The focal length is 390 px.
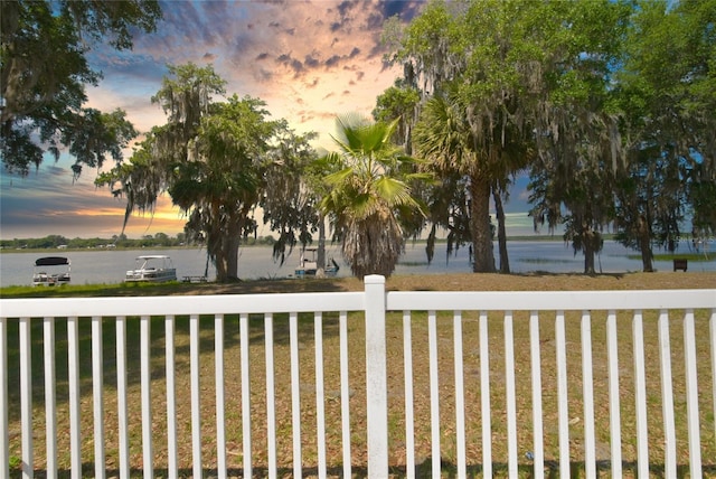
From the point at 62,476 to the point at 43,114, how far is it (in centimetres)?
1175

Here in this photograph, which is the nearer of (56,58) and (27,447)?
(27,447)

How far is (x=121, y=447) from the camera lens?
203cm

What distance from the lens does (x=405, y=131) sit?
487 inches

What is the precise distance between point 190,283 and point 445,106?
969cm

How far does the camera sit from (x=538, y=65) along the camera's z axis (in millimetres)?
9281

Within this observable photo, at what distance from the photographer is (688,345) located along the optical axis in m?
2.01

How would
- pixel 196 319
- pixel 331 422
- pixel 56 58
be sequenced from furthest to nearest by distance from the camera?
pixel 56 58, pixel 331 422, pixel 196 319

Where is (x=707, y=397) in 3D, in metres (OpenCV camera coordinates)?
(3.12, 1.41, 3.46)

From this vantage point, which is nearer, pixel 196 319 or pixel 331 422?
pixel 196 319

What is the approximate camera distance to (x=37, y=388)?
393 cm

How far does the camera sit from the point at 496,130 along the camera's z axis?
1095cm

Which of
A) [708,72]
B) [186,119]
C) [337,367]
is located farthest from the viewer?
[186,119]

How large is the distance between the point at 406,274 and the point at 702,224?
11.0m

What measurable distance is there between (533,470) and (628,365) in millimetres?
2776

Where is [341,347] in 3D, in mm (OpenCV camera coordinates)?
(-84, 559, 2008)

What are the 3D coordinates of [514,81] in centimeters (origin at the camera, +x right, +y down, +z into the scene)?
(373, -379, 927)

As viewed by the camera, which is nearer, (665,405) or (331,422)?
(665,405)

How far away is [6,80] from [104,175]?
19.8 feet

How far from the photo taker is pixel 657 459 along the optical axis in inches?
97.6

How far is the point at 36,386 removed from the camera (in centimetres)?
396

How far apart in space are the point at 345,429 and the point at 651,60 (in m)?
13.0

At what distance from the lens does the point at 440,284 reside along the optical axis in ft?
31.4
